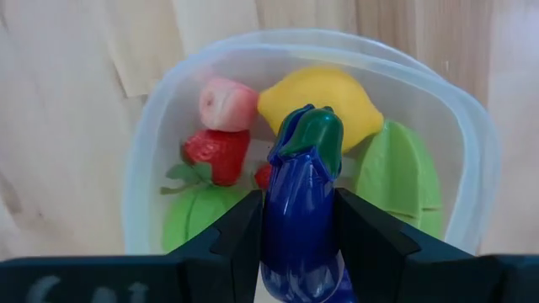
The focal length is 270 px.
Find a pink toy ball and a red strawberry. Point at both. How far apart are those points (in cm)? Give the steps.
Pink toy ball: at (229, 99), depth ~ 12.7 cm
Red strawberry: at (216, 147), depth ~ 13.2 cm
Offset in the image plane ~ 2.3 cm
Depth offset = 13.2 - 12.7 = 0.5 cm
Total distance = sqrt(offset in the image plane**2 + depth offset**2) = sqrt(2.3**2 + 0.5**2) = 2.4 cm
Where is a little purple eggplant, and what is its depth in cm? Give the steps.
Pixel: (301, 264)
Edges: (264, 203), (333, 203)
Size in the image = 333 - 264 = 69 px
Real size ~ 2.4 cm
Distance from the camera = focal length * real size / size in the image = 270 * 2.4 / 69 = 9.4 cm
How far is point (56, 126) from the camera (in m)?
0.157
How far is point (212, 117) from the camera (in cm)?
12.9
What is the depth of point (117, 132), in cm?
16.0
